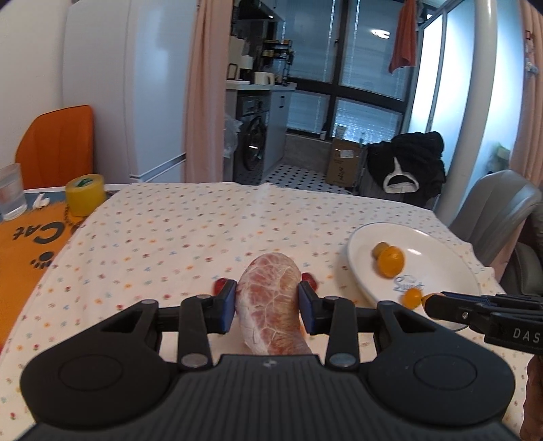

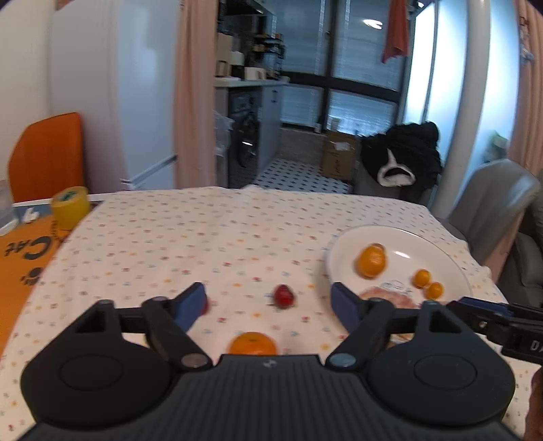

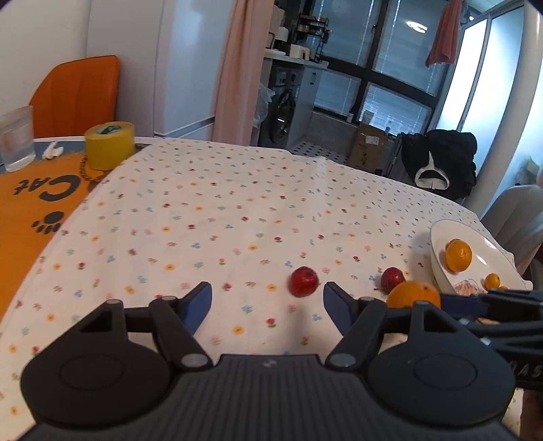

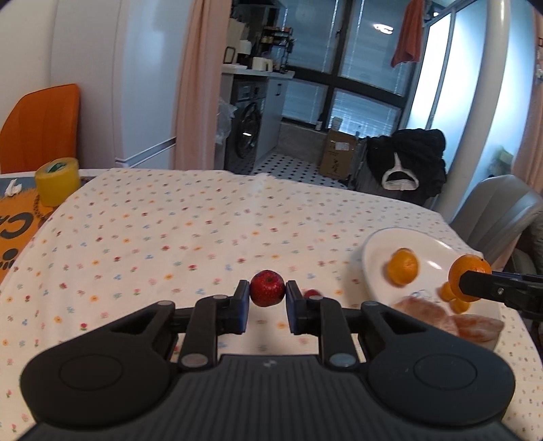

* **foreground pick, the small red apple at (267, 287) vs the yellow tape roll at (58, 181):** small red apple
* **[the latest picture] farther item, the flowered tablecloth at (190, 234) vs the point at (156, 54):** point at (156, 54)
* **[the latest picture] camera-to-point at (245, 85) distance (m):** 1.466
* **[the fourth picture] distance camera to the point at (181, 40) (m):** 0.774
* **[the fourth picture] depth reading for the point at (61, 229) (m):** 0.227
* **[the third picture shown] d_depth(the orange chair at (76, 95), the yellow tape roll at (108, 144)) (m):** 0.355
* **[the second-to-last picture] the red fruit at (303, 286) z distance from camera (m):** 0.201
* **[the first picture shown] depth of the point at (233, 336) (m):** 0.224
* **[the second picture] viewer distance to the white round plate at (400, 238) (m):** 0.347
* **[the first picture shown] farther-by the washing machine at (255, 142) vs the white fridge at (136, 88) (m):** 1.193
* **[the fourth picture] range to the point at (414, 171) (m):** 1.022
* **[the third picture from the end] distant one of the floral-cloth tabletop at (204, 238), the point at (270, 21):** point at (270, 21)
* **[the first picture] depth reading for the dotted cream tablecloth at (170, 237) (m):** 0.342
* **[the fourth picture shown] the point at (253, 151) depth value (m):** 2.038
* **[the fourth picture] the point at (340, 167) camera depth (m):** 2.388
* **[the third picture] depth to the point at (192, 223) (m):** 0.251
